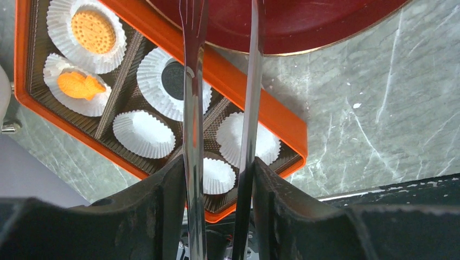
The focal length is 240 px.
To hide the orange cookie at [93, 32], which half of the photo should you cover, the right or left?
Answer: left
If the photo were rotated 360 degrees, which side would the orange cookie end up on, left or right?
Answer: left
